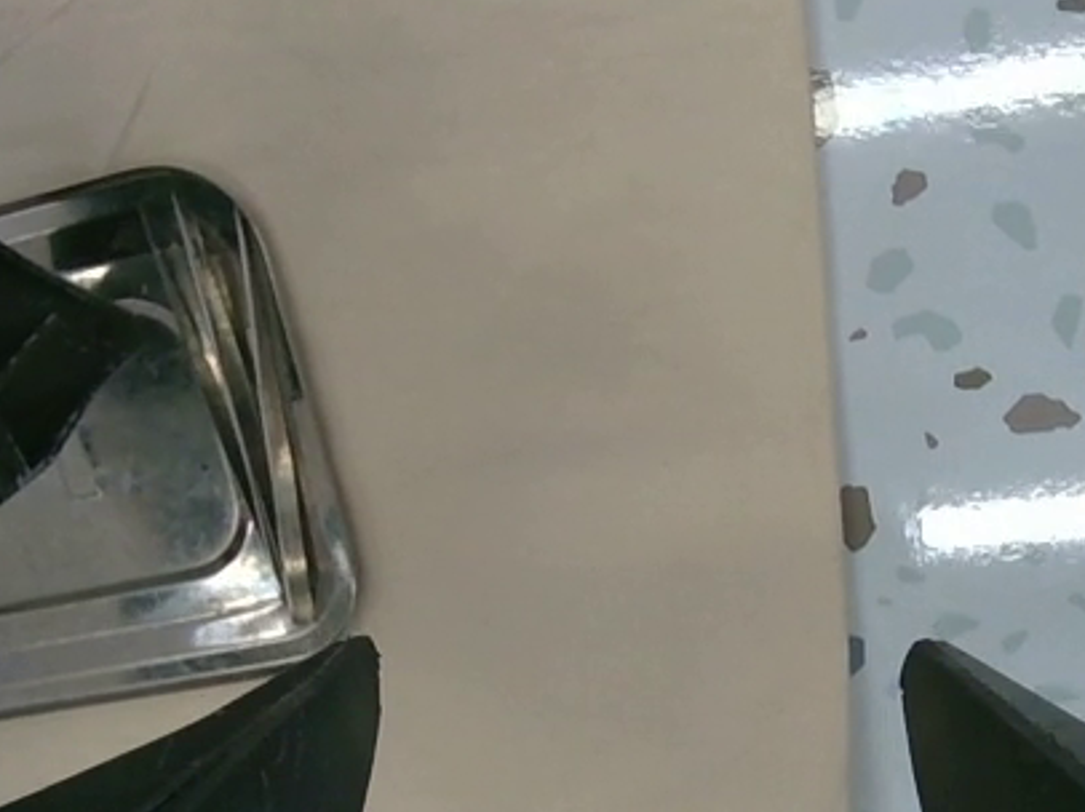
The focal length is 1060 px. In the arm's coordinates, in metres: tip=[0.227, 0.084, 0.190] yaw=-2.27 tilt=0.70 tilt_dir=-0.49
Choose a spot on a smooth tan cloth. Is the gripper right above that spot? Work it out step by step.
Smooth tan cloth: pixel (506, 116)
Where the gripper would land: (742, 486)
Gap right in the picture: about -0.071 m
Gap up in the picture: about 0.108 m
Picture right, in the arm's axes = (cos(yaw), sin(yaw)) = (cos(-2.27), sin(-2.27)) = (-0.644, -0.765)
Picture up, in the arm's axes = (-sin(yaw), cos(yaw)) = (0.765, -0.644)
Move = gap right * picture right + gap up * picture up = -0.071 * (-0.644, -0.765) + 0.108 * (0.765, -0.644) = (0.128, -0.015) m
Target = tip + move = (0.227, 0.084) + (0.128, -0.015) = (0.355, 0.069) m
Distance to move = sqrt(0.128^2 + (-0.015)^2) = 0.129 m
Lined up (within 0.02 m)? 0.129 >= 0.02, so no
